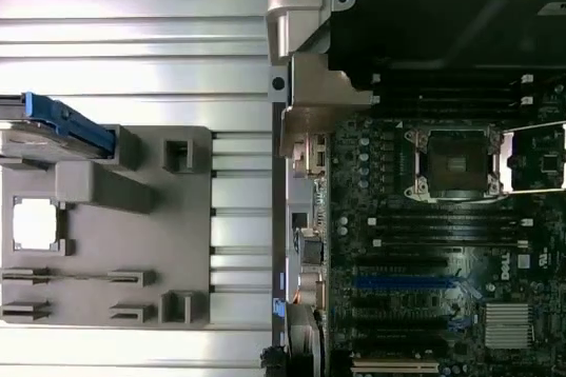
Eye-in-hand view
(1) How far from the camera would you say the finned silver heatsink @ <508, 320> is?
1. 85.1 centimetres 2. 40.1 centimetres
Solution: 2
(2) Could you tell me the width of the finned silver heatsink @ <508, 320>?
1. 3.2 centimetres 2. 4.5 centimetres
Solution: 2
